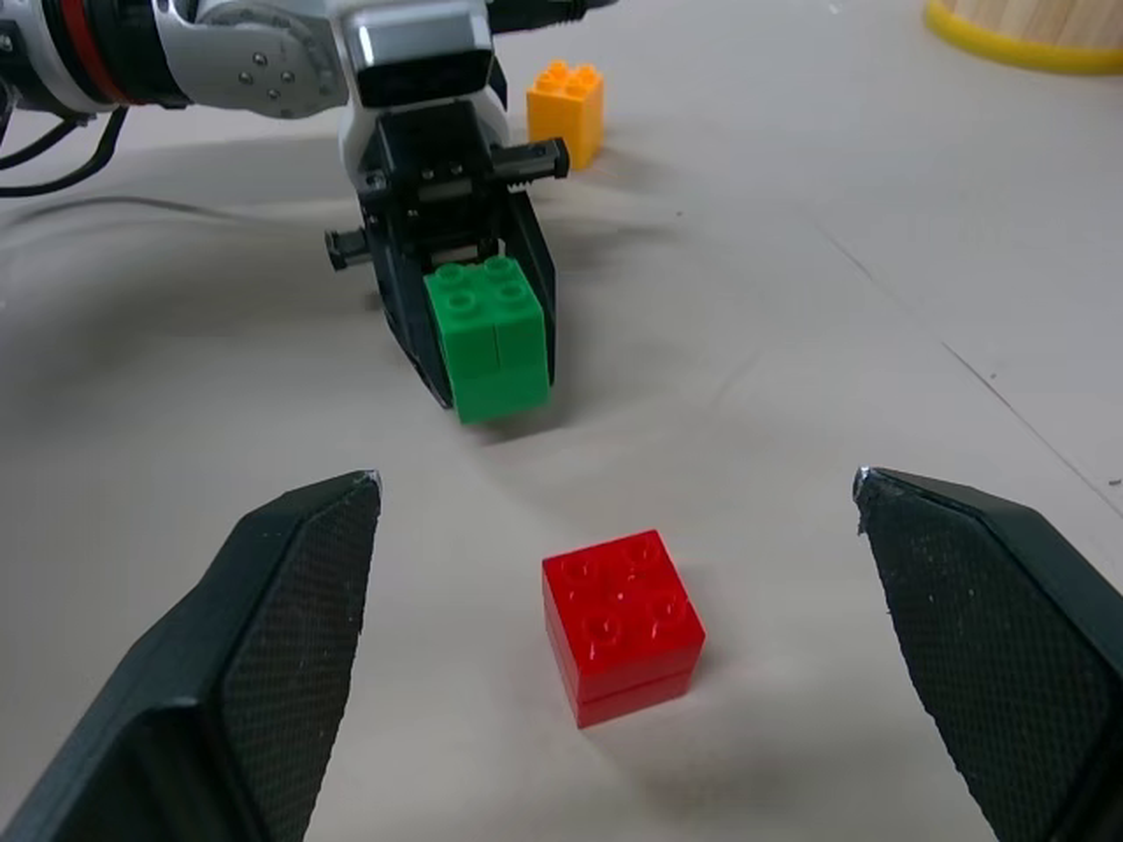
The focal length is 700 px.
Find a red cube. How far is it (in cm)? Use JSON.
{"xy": [625, 632], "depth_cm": 15.9}
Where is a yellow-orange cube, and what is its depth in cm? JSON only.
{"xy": [567, 95], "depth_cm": 33.6}
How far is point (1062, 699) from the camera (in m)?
0.062
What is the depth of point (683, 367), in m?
0.260
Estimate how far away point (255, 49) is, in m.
0.259
